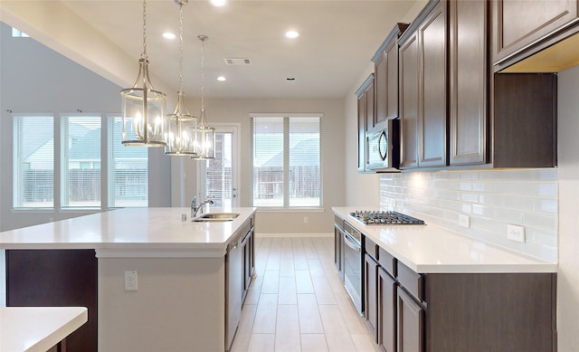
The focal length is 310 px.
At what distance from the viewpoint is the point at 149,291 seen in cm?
203

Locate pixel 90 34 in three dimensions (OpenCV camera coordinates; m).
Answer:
(-2.20, -1.56, 3.43)

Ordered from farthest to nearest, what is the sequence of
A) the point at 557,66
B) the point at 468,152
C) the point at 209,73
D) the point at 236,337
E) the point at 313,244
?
the point at 313,244
the point at 209,73
the point at 236,337
the point at 468,152
the point at 557,66

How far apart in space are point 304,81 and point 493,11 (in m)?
4.23

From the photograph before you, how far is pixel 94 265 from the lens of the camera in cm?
212

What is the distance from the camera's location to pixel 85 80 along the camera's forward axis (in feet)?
21.6

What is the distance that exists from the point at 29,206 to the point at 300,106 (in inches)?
245

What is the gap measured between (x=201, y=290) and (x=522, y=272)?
179 centimetres

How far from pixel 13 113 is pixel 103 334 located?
23.2 feet

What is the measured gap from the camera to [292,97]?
650cm

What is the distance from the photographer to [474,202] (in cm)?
200

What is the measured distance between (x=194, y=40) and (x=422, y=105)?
112 inches

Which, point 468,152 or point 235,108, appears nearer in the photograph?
point 468,152

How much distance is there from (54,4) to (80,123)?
4.46 m

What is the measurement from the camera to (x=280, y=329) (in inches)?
106

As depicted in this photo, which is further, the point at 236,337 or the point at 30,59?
the point at 30,59

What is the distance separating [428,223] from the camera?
264 centimetres

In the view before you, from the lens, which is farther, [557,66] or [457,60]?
[457,60]

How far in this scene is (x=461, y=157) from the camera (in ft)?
5.30

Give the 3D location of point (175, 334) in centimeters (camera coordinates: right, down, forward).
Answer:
(-75, 103, 202)

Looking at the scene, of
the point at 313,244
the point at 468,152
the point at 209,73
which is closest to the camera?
the point at 468,152

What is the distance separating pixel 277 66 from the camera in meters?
4.62

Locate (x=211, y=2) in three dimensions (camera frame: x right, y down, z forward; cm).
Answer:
(-73, -162, 288)
